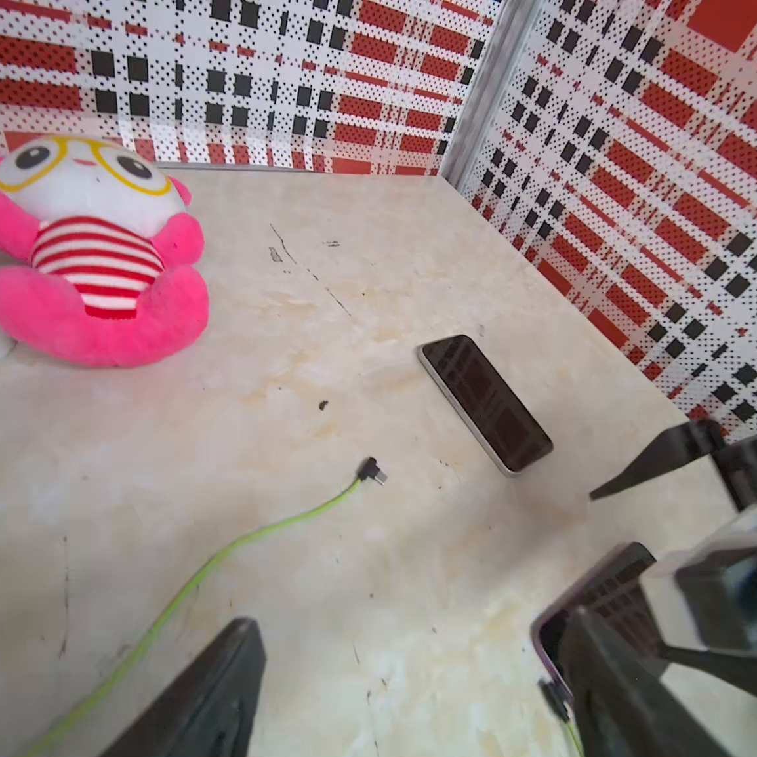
> If the hand keeps moving straight where it points, how far until the fingertips are level with the pink plush toy at <89, 274>?
208 mm
> Where's the pink plush toy at <89, 274> relative to the claw, left or right?
Left
> How much do I need to move up or down, in my own frame, to center the gripper on the pink plush toy at <89, 274>?
Up by 25 mm
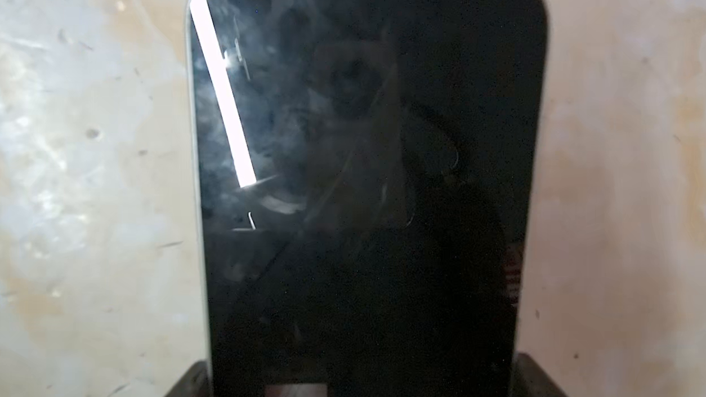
> How much do I need to move up or down, in my own frame, to center the gripper on the phones at <368, 172>?
Up by 55 mm
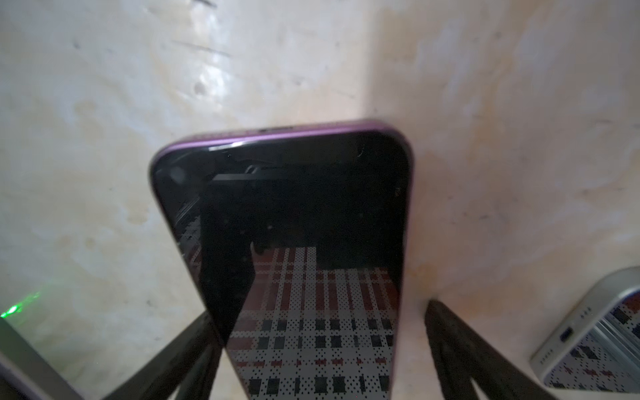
> How much do I need to move up or down, in my own frame, to center the gripper on the purple phone at <294, 207>?
Up by 56 mm
